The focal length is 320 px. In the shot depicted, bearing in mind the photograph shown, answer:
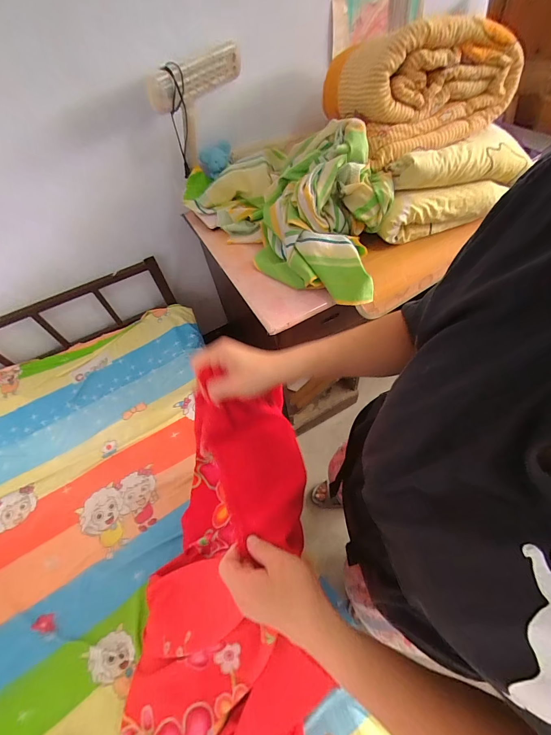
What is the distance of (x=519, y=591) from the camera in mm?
187

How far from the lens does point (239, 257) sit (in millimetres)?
1022

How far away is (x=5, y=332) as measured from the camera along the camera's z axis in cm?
118.3

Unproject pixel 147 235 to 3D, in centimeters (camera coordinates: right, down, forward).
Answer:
(-52.0, -53.7, 129.4)

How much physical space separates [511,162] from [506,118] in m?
0.502

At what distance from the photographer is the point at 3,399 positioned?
1220mm

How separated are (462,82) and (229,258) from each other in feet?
2.452

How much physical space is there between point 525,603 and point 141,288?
1428 mm

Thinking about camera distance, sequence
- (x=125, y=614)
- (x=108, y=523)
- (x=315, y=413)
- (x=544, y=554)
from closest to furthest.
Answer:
(x=544, y=554) < (x=125, y=614) < (x=108, y=523) < (x=315, y=413)

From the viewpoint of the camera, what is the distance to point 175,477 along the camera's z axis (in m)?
0.970

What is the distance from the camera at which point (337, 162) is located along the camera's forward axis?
2.579 feet

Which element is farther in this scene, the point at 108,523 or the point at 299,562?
the point at 108,523

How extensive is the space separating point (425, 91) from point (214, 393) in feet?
3.064

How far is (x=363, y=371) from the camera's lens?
1.508 feet

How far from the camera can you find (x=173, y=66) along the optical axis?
84.2 cm

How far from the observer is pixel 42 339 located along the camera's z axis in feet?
4.241

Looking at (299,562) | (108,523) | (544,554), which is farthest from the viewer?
(108,523)

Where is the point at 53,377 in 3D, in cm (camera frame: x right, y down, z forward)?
(-88.9, 3.8, 127.3)

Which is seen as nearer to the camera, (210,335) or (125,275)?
(125,275)

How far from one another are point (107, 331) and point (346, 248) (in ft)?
3.630

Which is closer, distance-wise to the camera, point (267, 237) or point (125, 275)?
point (267, 237)

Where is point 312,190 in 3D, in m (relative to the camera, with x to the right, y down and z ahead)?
(0.093, -0.447, 0.801)

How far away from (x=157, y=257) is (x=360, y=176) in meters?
0.973
